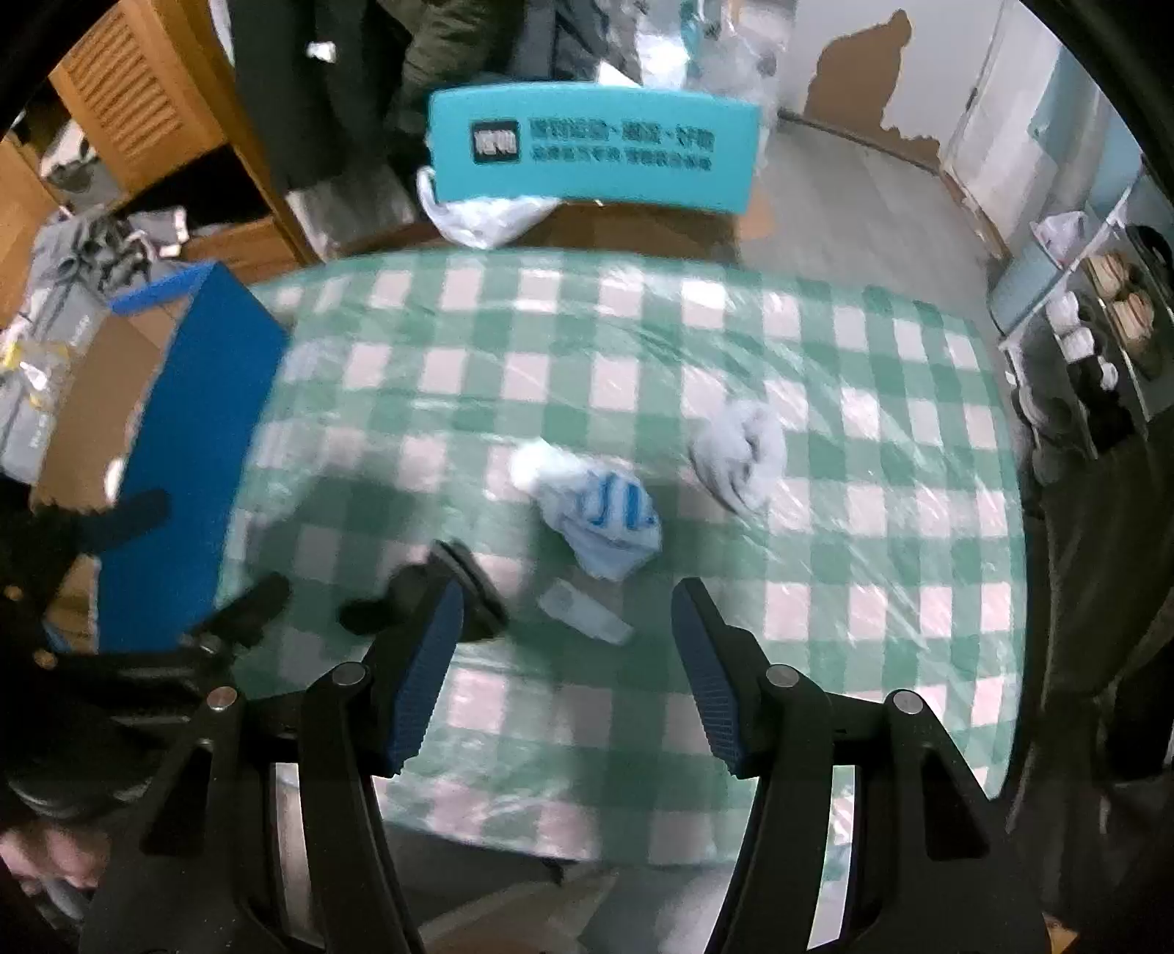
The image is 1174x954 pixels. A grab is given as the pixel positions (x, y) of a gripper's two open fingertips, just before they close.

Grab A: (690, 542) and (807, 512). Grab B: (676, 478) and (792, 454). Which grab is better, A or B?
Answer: B

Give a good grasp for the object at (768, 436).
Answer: [[685, 424], [780, 504]]

